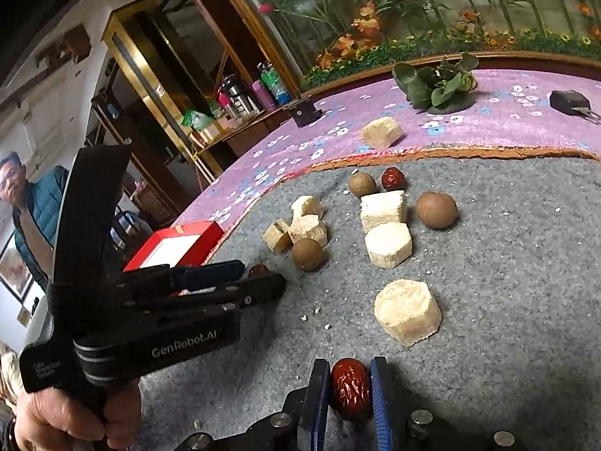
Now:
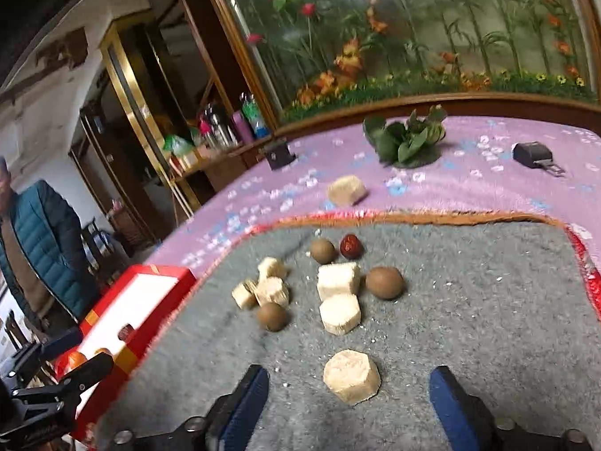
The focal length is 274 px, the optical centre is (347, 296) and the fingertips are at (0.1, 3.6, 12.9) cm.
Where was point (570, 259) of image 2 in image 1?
out of view
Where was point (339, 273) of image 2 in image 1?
[385, 199]
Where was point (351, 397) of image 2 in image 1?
[408, 334]
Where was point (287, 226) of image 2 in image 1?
[320, 169]
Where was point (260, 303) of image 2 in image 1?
[294, 242]
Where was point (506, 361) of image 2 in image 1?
[579, 294]
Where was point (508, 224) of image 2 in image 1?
[558, 159]
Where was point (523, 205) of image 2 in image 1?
[568, 144]
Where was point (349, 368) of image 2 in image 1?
[405, 298]
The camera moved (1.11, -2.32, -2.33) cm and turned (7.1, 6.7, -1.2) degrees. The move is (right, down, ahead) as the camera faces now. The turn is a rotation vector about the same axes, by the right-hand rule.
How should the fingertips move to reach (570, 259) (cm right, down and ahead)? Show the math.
Match in image 1: out of view, so can't triangulate
Estimated depth ≈ 15.6 cm
Right of the camera ≈ 17.1 cm
Down from the camera ≈ -2.8 cm
Offset = (right, down, depth) - fingertips = (17.1, -2.8, 15.6) - (0.1, 3.6, 12.9) = (17.0, -6.4, 2.7) cm
Would the fingertips close on that exact spot? no
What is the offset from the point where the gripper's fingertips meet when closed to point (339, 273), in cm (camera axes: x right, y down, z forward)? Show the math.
Match in image 1: (385, 199)
Lens distortion: too large to triangulate
Estimated depth ≈ 19.7 cm
Right of the camera = (x - centre x) × depth / focal length = (339 - 347) × 19.7 / 274 = -0.6 cm
Down from the camera = (y - centre y) × depth / focal length = (273 - 296) × 19.7 / 274 = -1.7 cm
Offset = (right, down, depth) - fingertips = (-0.6, -1.7, 19.7) - (0.1, 3.6, 12.9) = (-0.7, -5.3, 6.8) cm
Would the fingertips close on that exact spot? no
